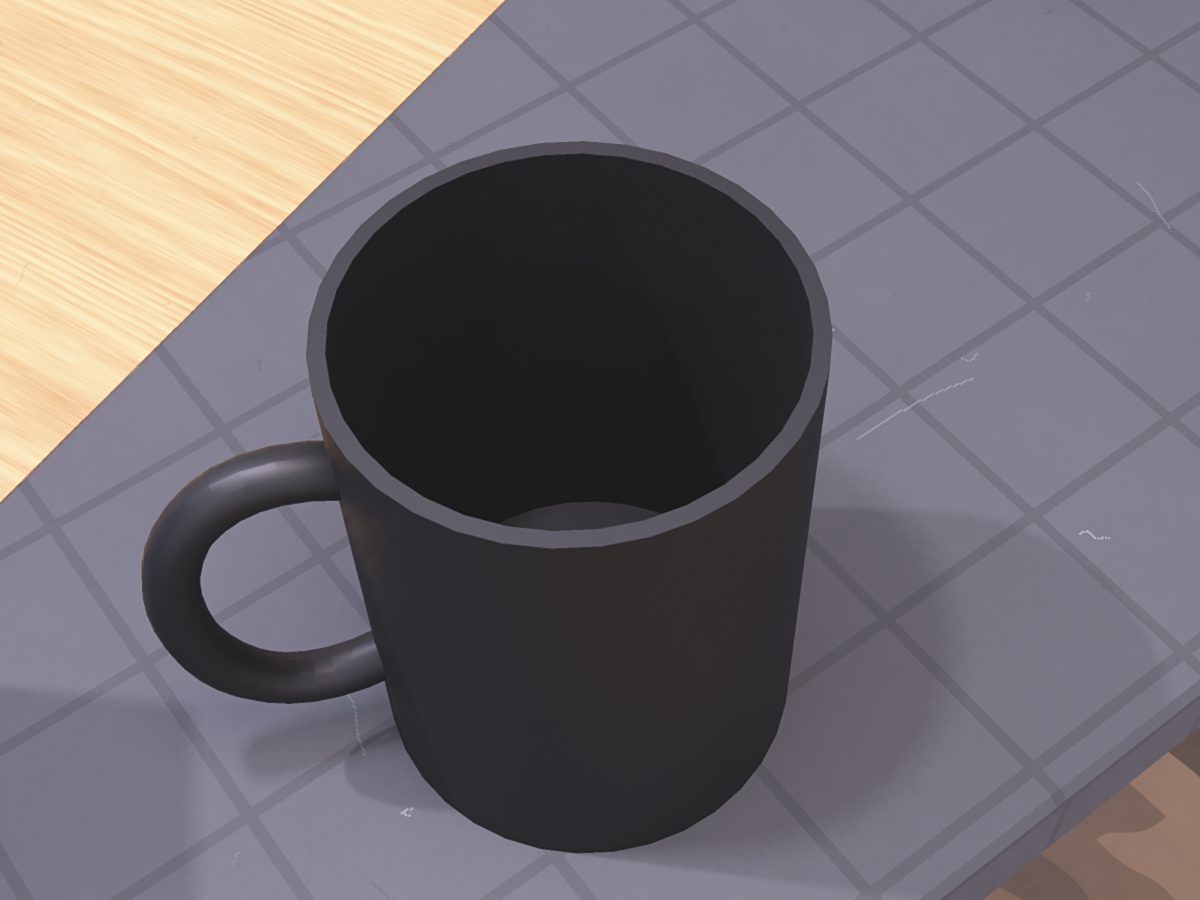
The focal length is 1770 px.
Question: Roughly how far is point (431, 601) from point (502, 828) in the actual scene? (Unit: inches)
Answer: ~3.2in

Question: The mug at (548, 413) — depth? (Unit: inches)
Answer: ~14.2in

Question: checking depth order, point (412, 171) or point (211, 649) nearer the camera?
Answer: Point (211, 649)

Question: Depth estimate for point (667, 146), please. (Unit: inches)
Answer: ~18.0in

Question: In this image, is point (431, 601) over 30in away from the camera?
Answer: No

Question: For point (502, 828) and point (303, 397), whose distance to the camera is larger?
Answer: Point (303, 397)

